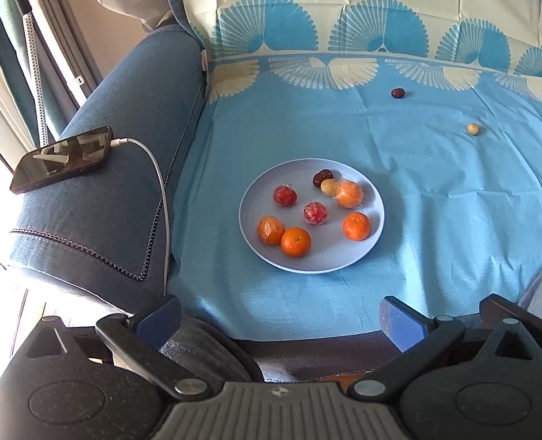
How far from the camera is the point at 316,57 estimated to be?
68.3 centimetres

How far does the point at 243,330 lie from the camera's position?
345mm

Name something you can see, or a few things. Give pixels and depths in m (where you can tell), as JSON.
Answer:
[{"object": "pale blue plate", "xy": [369, 238], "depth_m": 0.383}, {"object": "loose small yellow fruit", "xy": [473, 128], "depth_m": 0.485}, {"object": "loose dark date", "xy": [398, 93], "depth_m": 0.571}, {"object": "phone", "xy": [62, 159], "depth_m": 0.321}, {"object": "white charging cable", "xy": [165, 206]}]

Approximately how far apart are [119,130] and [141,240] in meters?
0.162

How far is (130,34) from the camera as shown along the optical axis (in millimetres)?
811

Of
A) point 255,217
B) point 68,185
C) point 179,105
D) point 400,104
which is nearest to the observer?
point 68,185

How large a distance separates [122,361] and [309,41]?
77.2 cm

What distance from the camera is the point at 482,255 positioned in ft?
1.134

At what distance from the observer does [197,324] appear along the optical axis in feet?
1.118

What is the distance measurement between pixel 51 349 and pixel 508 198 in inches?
22.58

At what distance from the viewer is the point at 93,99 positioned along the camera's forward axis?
0.430 meters

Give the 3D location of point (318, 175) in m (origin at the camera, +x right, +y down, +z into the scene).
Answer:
(0.071, -0.068, 0.453)

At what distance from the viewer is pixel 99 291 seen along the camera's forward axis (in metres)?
0.276

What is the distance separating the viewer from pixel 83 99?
71.9 centimetres

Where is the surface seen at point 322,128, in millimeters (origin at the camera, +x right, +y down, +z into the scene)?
(94, -172, 546)

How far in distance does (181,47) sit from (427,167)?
1.869ft

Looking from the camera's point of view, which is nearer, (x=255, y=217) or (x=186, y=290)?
(x=186, y=290)

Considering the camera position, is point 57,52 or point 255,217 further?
point 57,52
